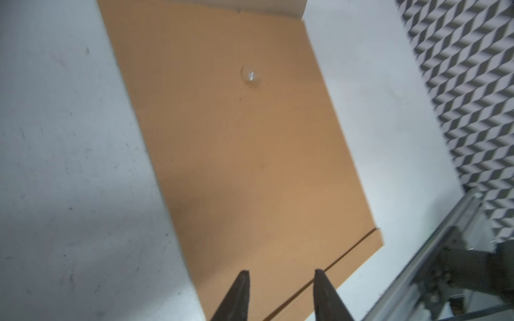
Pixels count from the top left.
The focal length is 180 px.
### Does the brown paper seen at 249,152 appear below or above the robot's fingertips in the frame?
above

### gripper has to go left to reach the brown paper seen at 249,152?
yes

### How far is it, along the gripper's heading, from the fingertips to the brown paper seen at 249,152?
12.3 centimeters

